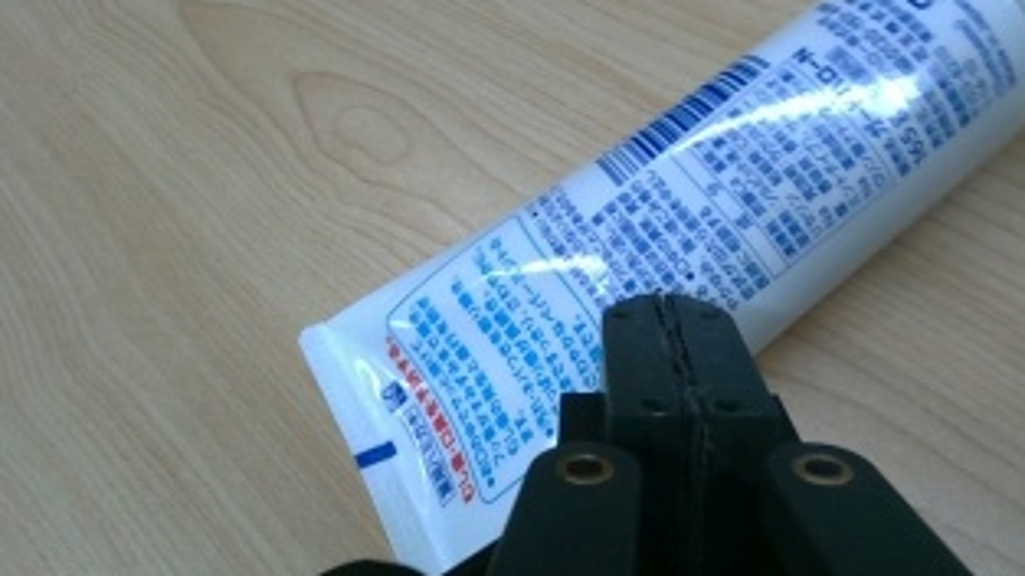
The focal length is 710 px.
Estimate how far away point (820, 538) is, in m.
0.060
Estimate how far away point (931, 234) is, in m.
0.134
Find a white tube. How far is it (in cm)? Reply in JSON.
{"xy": [738, 204], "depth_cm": 11.5}
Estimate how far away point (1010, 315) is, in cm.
12.5
